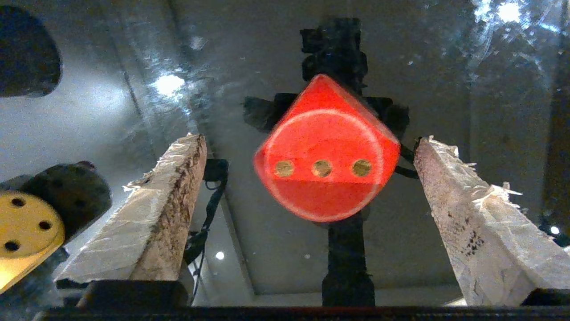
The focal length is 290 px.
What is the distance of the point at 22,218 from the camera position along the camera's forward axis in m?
0.185

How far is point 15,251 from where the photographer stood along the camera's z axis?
0.187m

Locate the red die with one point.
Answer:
[327,164]

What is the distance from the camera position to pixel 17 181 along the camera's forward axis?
0.190 metres

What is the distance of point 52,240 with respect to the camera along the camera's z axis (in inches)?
7.42

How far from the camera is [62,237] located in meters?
0.197
